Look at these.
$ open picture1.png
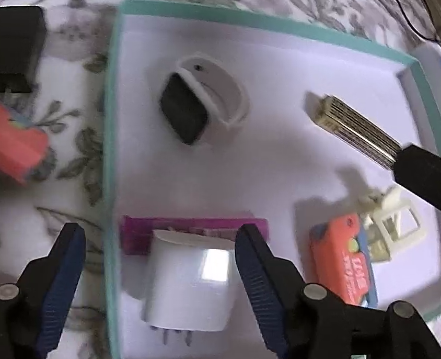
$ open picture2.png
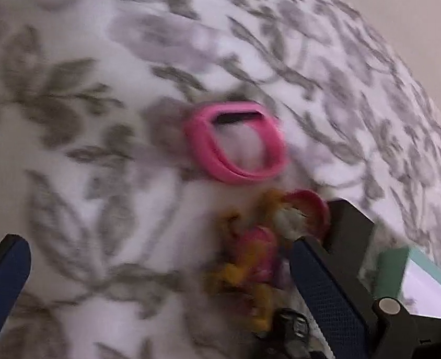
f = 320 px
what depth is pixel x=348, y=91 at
Roughly 281 millimetres
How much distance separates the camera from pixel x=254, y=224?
Roughly 186 millimetres
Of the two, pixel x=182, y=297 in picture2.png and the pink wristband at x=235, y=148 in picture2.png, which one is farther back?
The pink wristband at x=235, y=148 in picture2.png
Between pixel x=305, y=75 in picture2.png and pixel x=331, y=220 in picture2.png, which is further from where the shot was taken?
Pixel x=305, y=75 in picture2.png
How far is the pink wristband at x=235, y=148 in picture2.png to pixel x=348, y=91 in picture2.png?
Roughly 153 millimetres
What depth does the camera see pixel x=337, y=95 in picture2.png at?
Roughly 269 millimetres
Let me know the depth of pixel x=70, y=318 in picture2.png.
Roughly 128 millimetres
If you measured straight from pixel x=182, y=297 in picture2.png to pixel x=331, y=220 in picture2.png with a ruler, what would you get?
Roughly 99 millimetres
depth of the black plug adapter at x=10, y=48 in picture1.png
Roughly 144 millimetres
